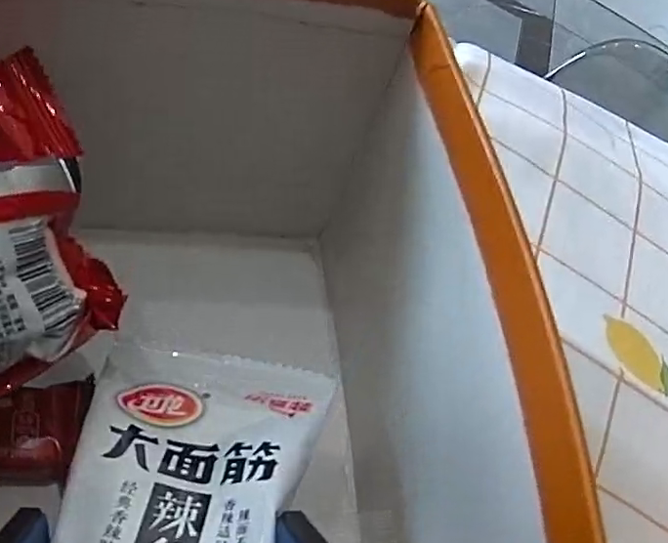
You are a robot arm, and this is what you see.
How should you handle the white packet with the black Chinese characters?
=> Grip it gently so that the soft wrapper doesn't burst or tear.
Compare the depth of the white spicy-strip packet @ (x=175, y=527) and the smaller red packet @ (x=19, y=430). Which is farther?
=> The smaller red packet.
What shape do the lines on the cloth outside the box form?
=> A grid of squares
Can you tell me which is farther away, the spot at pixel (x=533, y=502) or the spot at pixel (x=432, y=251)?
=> The spot at pixel (x=432, y=251).
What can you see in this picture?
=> I'm looking into a white box with an orange rim that holds several snack packets, next to a white checked cloth with a lemon on it.
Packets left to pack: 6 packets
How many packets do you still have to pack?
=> I still have 6 packets to pack.
